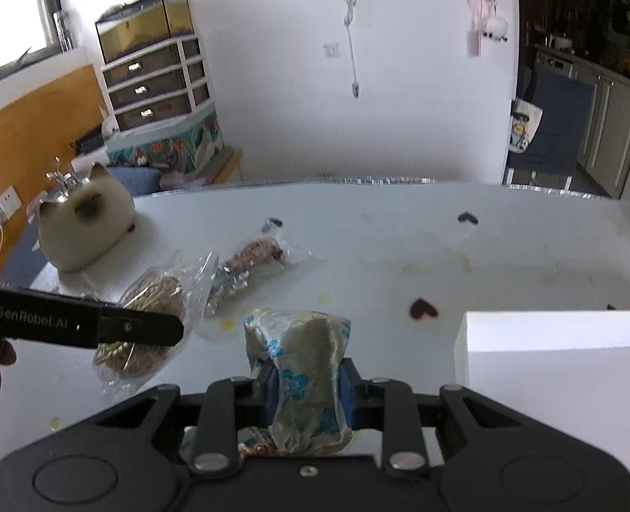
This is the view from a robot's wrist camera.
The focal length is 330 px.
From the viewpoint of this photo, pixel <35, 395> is 260 millimetres away.
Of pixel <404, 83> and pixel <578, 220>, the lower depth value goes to pixel <578, 220>.
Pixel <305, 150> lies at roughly 1307 millimetres from the camera.
